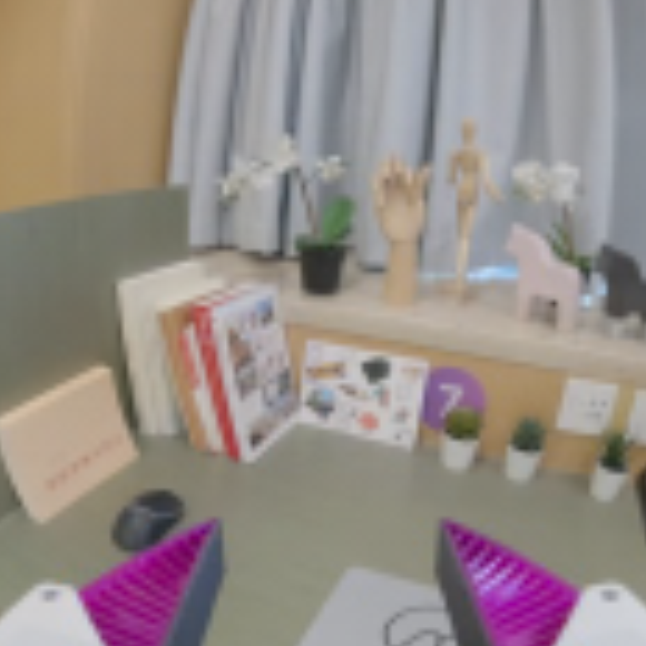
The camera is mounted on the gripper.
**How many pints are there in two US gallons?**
16 pints

**Which object has the greater depth, the mouse at (147, 520) or the grey-green desk at (314, 498)?**
grey-green desk

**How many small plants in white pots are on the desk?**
Three

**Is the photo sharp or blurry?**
The photo is blurry, with soft edges and little fine detail.

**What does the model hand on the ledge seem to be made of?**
It seems to be made of light-coloured wood.

